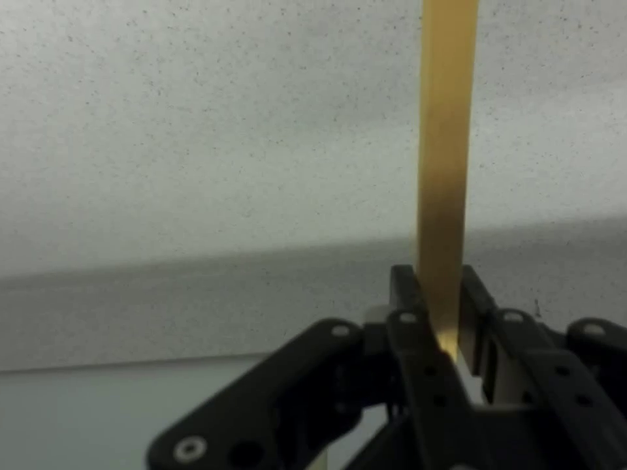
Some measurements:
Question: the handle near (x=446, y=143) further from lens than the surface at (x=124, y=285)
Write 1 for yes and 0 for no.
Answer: 0

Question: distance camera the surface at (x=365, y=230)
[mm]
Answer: 484 mm

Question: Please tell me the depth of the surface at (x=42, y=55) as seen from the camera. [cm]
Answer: 32.2 cm

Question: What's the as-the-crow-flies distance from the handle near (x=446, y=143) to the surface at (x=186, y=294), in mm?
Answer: 480 mm

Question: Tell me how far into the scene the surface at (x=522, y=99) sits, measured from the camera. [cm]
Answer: 33.3 cm

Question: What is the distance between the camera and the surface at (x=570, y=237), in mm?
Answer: 466 mm

